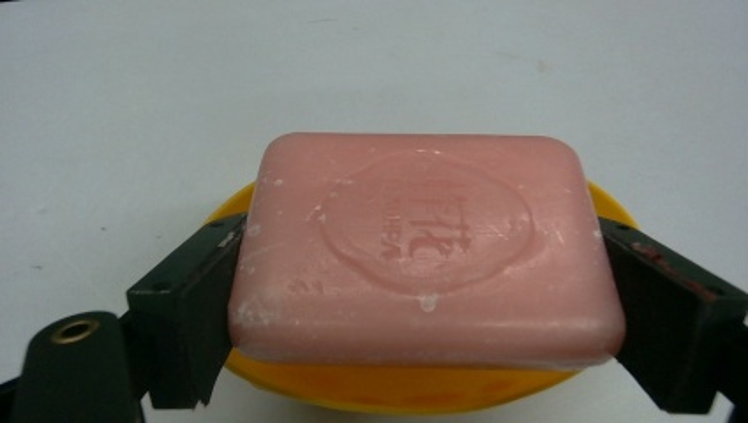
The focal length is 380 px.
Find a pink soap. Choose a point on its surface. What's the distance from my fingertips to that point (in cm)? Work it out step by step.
Where the fingertips would meet: pixel (408, 233), depth ≈ 11.2 cm
Pink soap: pixel (424, 259), depth ≈ 7.1 cm
Forward = object depth - fingertip depth = 7.1 - 11.2 = -4.1 cm
Right of the fingertips ≈ -0.1 cm
Down from the fingertips ≈ 0.3 cm
Straight-line distance = sqrt(forward^2 + right^2 + down^2) = sqrt((-4.1)^2 + (-0.1)^2 + 0.3^2) = 4.1 cm
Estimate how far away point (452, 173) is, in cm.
8.1
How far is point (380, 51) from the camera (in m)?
0.218
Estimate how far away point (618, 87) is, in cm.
21.3
